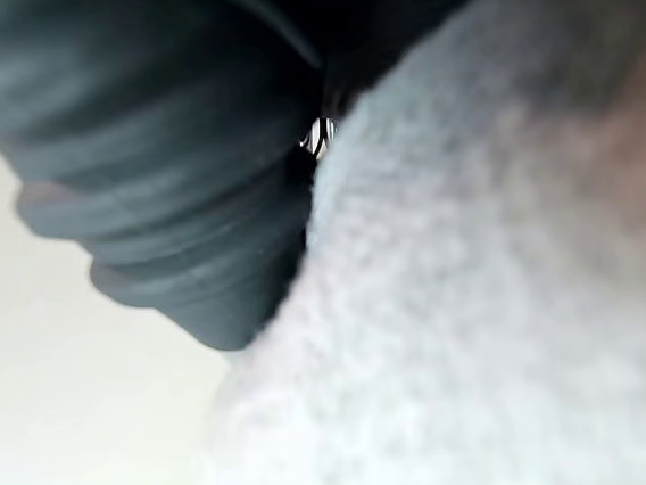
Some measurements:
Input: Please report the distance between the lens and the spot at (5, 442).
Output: Estimated at 52.0 cm.
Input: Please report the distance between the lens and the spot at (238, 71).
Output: Estimated at 6.5 cm.
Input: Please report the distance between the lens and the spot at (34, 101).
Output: Estimated at 8.0 cm.
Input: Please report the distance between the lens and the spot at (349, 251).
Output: Estimated at 8.1 cm.
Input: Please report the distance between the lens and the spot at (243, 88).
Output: Estimated at 6.9 cm.
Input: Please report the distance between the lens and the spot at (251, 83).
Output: Estimated at 6.8 cm.
